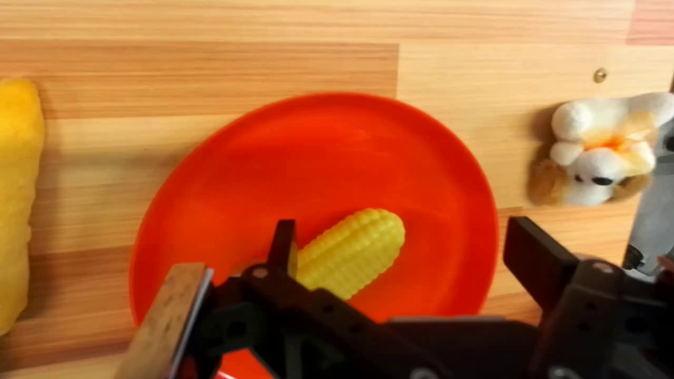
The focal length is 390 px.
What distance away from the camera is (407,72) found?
0.20m

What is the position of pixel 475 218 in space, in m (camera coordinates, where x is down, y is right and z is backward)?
(0.016, 0.079, -0.221)

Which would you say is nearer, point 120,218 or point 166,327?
point 166,327

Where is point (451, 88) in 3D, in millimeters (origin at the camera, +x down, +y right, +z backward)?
(-55, 61, -207)

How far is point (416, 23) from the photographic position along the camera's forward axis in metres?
0.19

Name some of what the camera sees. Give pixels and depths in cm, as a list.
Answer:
- red plate (316, 158): 19.6 cm
- corn cob (351, 253): 19.8 cm

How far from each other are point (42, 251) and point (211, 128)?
0.10 metres

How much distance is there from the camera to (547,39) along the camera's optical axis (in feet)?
0.69

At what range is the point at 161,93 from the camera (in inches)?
6.89

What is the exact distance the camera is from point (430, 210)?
221 millimetres

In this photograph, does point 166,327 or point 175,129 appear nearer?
point 166,327

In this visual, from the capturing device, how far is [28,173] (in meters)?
0.16

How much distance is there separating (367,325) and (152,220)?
0.13 m

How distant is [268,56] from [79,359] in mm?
188

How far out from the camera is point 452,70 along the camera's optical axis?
204mm

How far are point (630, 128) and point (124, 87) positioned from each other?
263 mm

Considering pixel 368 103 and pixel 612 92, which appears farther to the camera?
pixel 612 92

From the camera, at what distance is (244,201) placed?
194 millimetres
